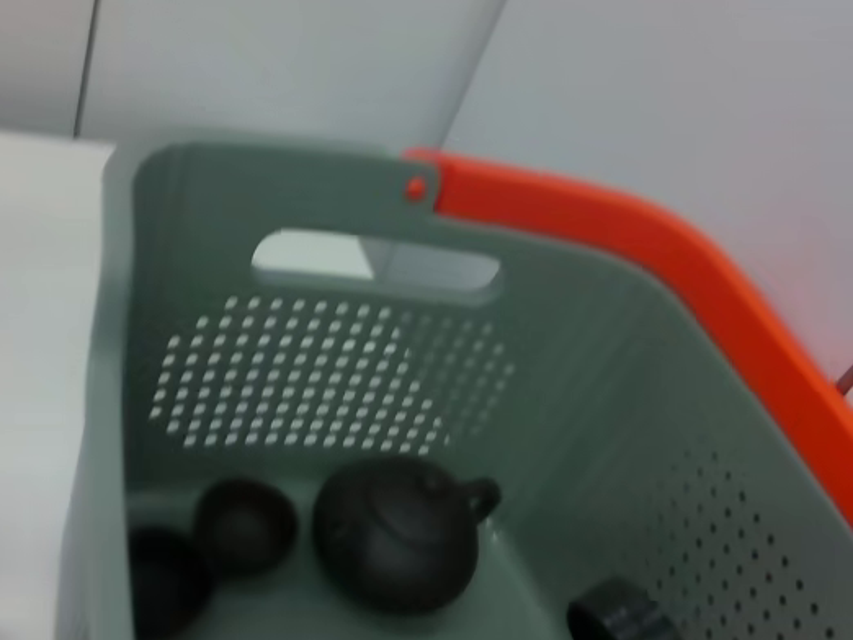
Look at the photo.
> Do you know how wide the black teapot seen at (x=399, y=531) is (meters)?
0.08 meters
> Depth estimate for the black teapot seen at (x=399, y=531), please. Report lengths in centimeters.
44 centimeters
